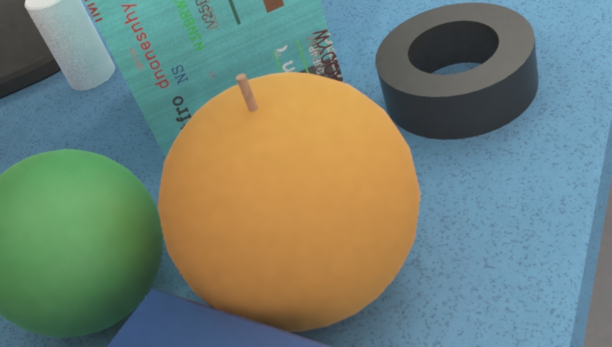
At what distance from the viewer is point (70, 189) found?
219mm

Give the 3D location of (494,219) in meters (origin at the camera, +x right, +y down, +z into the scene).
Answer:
(0.058, 0.014, 0.241)

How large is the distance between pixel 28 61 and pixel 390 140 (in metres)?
0.24

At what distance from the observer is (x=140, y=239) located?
22.8cm

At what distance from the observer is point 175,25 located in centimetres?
26.6

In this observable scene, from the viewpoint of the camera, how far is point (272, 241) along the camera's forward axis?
0.613 ft

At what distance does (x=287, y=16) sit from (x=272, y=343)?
0.434 feet

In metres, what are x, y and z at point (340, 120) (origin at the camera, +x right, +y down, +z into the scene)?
(0.009, -0.013, 0.196)

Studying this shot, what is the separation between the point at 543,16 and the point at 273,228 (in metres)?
0.18

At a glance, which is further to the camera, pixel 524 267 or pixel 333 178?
pixel 524 267

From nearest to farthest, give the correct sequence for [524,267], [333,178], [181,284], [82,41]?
1. [333,178]
2. [524,267]
3. [181,284]
4. [82,41]

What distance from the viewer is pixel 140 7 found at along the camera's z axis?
0.26 meters

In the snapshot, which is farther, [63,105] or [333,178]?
[63,105]

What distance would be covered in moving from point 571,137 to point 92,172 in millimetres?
151

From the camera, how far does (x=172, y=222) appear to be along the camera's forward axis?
0.663ft

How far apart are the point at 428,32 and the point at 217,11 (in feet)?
0.26

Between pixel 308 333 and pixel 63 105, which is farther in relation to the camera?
pixel 63 105

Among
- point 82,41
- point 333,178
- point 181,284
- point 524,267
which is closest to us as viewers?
point 333,178

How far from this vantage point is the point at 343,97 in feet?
0.67

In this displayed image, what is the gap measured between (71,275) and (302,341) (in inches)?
2.76

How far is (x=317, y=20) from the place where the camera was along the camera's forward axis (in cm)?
28.5

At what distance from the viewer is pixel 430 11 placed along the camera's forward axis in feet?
0.98

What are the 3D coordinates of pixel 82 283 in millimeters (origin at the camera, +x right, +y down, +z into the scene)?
(-61, 30, 217)
